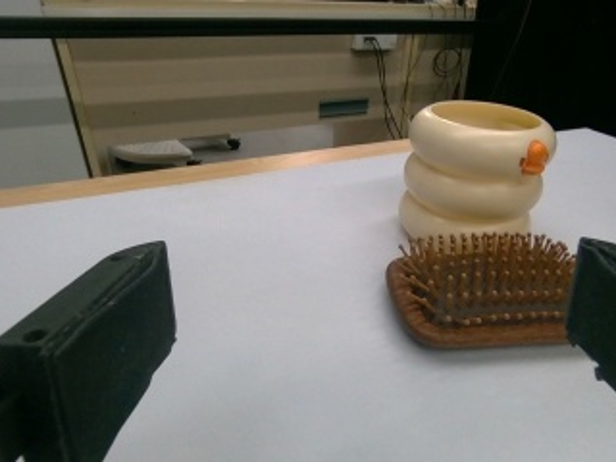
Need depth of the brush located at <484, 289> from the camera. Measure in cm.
23.8 centimetres
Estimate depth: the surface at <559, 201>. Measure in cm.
40.2 centimetres
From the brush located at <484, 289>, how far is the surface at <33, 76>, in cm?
134.9 centimetres
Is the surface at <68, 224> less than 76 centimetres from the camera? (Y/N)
Y
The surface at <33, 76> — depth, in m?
1.174 metres
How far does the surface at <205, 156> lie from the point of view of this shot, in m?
2.047 metres
